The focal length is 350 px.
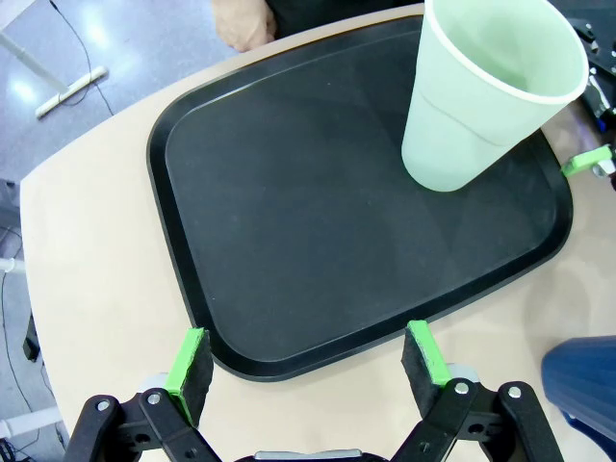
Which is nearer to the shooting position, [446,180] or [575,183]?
[446,180]

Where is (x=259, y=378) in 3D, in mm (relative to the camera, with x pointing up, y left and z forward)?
(-105, 36, 243)

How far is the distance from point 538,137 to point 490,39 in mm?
152

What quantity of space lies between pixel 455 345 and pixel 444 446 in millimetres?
200

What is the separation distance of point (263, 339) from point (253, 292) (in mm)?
38

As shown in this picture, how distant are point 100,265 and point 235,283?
5.45 inches

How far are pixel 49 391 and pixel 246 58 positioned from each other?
1585 mm

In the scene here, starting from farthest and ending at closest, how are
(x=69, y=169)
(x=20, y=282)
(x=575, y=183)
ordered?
(x=20, y=282)
(x=69, y=169)
(x=575, y=183)

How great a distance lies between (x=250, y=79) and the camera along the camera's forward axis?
301 millimetres

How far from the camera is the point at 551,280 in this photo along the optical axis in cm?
25.1

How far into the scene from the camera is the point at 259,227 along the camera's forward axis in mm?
276

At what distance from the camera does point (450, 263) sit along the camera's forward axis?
25.8 cm

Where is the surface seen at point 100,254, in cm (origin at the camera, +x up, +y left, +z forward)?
(-1.6, 19.5, 28.8)

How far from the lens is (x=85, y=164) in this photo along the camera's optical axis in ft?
1.010

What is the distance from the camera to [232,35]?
418 millimetres

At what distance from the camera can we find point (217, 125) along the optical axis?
0.297 metres

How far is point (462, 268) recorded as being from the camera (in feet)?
0.841

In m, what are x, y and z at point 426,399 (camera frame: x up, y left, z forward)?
(-0.053, -0.039, 0.101)

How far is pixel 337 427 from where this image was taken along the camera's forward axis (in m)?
0.247

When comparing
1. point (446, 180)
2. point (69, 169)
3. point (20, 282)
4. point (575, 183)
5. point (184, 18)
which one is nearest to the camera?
point (446, 180)

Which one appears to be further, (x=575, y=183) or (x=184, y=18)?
(x=184, y=18)

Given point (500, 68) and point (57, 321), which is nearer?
point (500, 68)

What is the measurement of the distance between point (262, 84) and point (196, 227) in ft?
0.476
